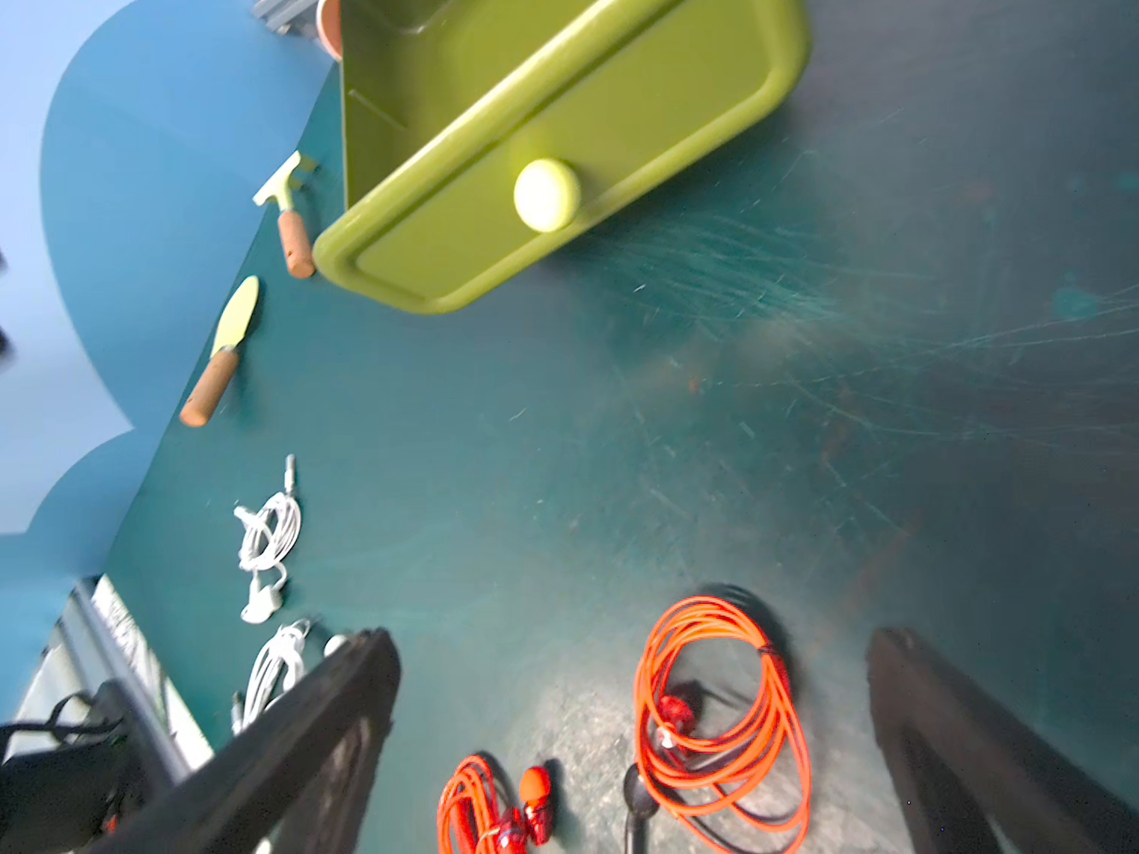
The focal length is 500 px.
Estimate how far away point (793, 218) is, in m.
0.243
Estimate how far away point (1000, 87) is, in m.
0.212
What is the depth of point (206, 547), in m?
0.451
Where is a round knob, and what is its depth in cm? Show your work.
Pixel: (545, 191)
Edge pixels: (514, 195), (579, 195)
Apparent size = 579 - 514 = 65 px
Real size ≈ 2.4 cm
Distance from the camera = focal length * real size / apparent size = 500 * 2.4 / 65 = 18.5 cm
